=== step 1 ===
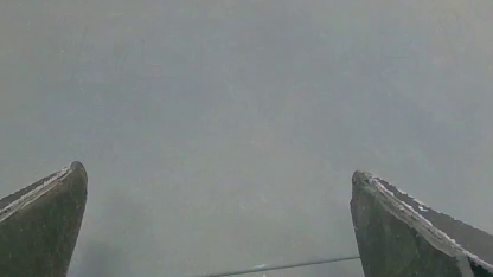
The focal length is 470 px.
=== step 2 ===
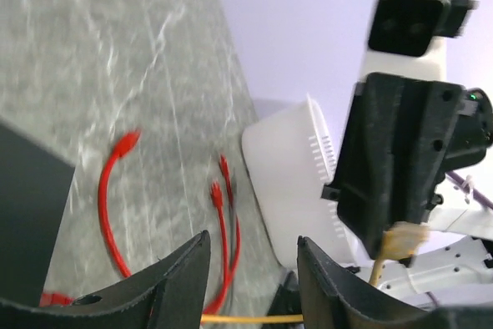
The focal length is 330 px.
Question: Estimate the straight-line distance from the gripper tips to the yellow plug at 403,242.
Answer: 0.070 meters.

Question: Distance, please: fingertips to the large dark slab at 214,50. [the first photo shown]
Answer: 0.123 meters.

